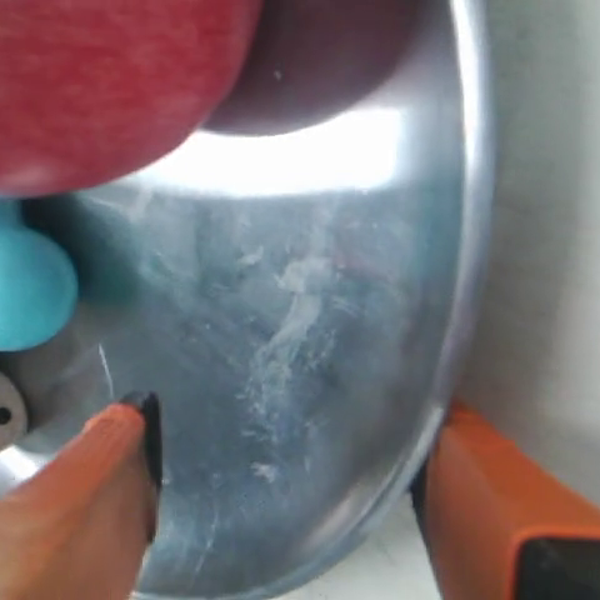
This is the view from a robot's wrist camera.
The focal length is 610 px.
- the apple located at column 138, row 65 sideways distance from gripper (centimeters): left by 2.0
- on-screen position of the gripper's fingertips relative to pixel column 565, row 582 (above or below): above
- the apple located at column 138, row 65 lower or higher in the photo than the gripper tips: higher
